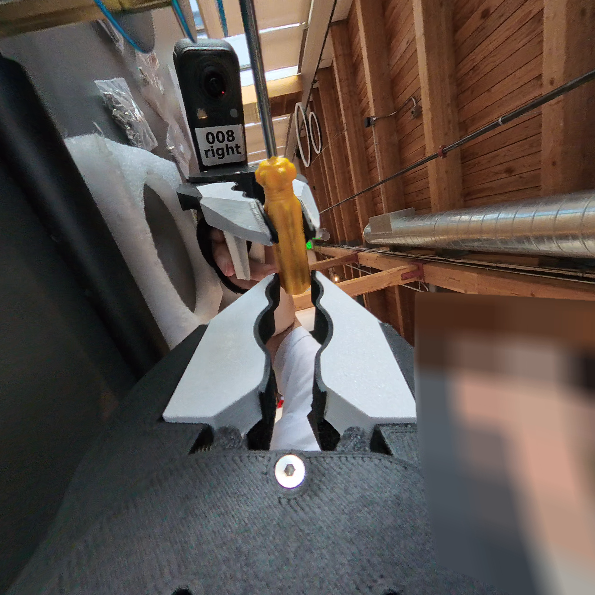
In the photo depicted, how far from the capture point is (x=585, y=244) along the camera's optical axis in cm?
124.2

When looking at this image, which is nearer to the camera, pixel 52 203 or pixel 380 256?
pixel 52 203

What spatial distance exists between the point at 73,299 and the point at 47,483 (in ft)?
0.18

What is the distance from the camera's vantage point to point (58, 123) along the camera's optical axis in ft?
0.33

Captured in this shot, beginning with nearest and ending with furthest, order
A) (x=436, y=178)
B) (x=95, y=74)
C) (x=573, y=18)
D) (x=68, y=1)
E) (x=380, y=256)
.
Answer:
(x=68, y=1)
(x=95, y=74)
(x=573, y=18)
(x=436, y=178)
(x=380, y=256)

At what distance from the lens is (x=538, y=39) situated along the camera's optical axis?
178.3 cm

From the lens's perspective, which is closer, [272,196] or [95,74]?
[272,196]

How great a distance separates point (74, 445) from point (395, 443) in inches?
3.62

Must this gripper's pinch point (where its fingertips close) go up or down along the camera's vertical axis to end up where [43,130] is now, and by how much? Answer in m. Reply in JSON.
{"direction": "up", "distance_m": 0.035}

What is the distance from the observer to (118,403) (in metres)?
0.10

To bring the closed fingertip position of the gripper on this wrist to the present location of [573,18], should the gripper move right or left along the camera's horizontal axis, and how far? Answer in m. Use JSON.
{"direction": "right", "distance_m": 1.557}

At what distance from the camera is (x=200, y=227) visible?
0.606ft

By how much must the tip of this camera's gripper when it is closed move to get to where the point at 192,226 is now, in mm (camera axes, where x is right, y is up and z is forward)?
(-96, 51, 76)

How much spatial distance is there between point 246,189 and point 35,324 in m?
0.16

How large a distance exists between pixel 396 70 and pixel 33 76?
4665mm

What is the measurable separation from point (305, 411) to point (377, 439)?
11.49 inches

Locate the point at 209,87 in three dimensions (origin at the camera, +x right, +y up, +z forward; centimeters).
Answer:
(-6.5, 15.5, 18.4)

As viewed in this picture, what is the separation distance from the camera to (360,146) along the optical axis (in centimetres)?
482.9

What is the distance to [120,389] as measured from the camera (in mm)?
98

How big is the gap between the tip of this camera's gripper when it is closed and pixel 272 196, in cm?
5.4

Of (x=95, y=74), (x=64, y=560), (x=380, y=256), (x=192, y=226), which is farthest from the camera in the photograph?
(x=380, y=256)

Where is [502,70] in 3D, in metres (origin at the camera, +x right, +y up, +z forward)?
(1.706, 1.891, 2.077)

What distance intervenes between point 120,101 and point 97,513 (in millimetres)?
205

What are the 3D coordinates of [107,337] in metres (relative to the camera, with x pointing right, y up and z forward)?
(-0.075, -0.016, 0.098)

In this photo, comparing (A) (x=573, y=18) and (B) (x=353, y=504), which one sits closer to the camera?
(B) (x=353, y=504)

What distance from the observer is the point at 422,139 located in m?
3.22

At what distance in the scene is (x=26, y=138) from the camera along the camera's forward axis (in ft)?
0.23
